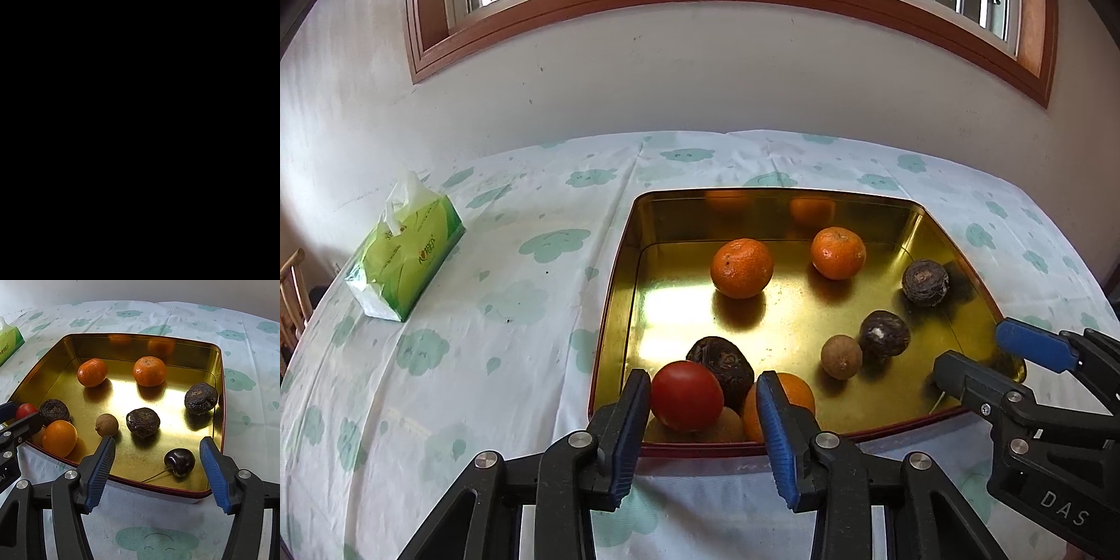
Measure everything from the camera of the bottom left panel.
0.7 in wide hole, the dark wrinkled fruit @ (143, 422) pass or not No.
I need the actual distance from the red tomato @ (25, 410) to the dark wrinkled fruit @ (143, 422), not the on-screen one. Approximately 5.2 in.
